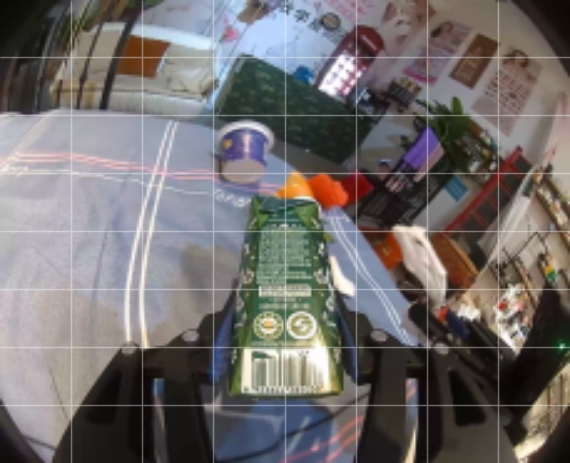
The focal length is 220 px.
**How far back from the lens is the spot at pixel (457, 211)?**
174.7 cm

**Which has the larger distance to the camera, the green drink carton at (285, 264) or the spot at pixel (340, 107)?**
the spot at pixel (340, 107)

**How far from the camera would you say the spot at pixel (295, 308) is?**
9.3 cm

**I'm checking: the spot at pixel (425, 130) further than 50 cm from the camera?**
yes

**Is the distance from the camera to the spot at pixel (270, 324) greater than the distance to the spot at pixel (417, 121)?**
no

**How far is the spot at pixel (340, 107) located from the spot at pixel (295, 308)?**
270.9 cm

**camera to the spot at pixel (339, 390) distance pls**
7.0 cm

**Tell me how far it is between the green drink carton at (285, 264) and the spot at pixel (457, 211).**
243.2 cm

